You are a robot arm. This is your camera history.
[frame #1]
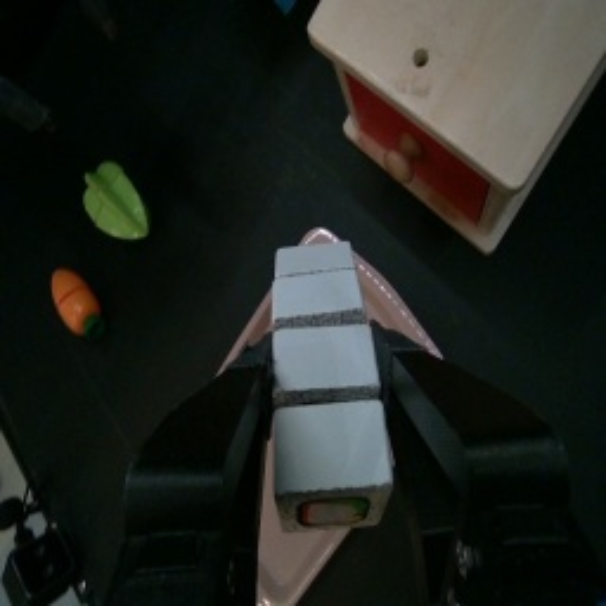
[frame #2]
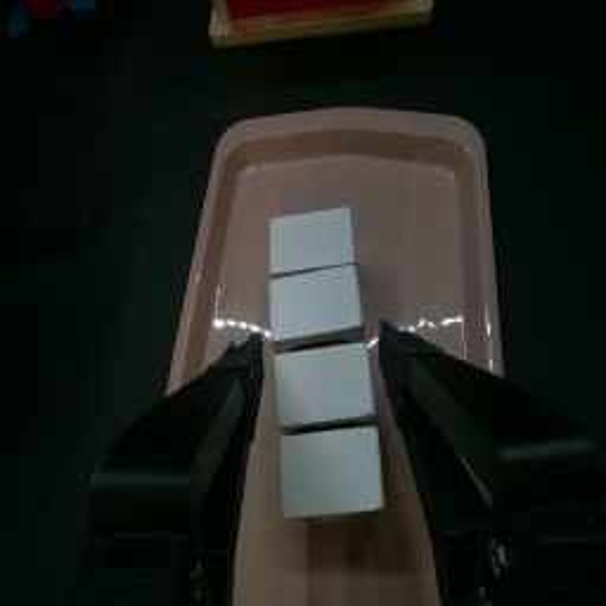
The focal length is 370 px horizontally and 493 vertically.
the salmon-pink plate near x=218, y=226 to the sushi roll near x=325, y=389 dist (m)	0.107
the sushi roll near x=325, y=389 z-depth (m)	0.137
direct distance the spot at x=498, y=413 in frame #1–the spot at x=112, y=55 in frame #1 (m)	0.536
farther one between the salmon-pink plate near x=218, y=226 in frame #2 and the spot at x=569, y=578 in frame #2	salmon-pink plate near x=218, y=226 in frame #2
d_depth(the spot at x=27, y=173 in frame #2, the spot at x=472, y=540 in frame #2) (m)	0.159
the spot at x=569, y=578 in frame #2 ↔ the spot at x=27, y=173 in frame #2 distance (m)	0.328
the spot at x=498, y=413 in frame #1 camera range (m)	0.082
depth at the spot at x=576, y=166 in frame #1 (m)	0.274
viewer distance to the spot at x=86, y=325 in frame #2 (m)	0.211
